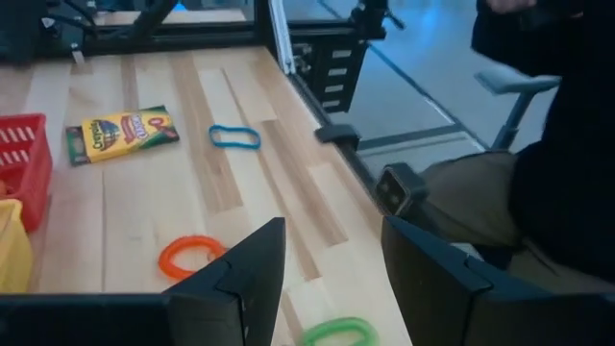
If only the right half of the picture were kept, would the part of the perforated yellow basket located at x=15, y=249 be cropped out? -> yes
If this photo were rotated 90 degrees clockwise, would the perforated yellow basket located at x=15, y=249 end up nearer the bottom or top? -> top
